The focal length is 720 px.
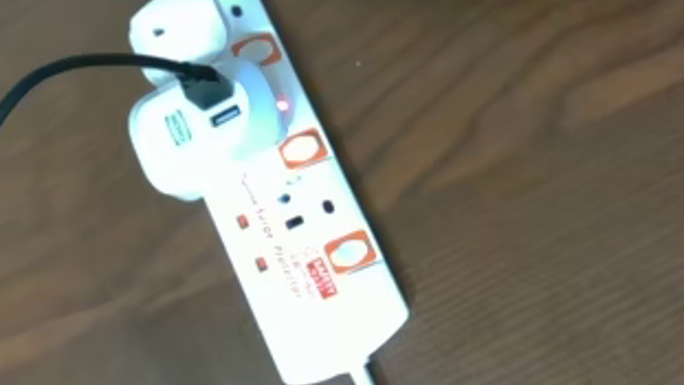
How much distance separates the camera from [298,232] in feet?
1.090

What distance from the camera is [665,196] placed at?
1.139ft

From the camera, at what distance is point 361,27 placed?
0.373m

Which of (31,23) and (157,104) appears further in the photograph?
(31,23)

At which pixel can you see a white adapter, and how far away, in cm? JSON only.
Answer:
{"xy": [181, 141], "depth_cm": 31.3}

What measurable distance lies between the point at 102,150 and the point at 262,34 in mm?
108

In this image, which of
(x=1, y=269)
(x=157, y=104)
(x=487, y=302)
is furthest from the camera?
(x=1, y=269)

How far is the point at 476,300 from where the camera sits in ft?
1.137

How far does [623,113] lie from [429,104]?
0.086 m

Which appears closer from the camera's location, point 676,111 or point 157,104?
point 157,104

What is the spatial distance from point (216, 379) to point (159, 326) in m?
0.040

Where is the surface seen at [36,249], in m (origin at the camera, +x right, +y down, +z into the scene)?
(-0.168, 0.031, 0.371)

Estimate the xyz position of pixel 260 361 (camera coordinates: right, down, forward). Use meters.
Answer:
(-0.041, 0.084, 0.350)

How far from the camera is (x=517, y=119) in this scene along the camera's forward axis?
35.9cm

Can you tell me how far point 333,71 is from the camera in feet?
1.217

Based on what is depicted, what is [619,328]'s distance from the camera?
1.114ft

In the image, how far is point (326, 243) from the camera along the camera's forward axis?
0.331 meters

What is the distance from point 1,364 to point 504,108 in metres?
0.293
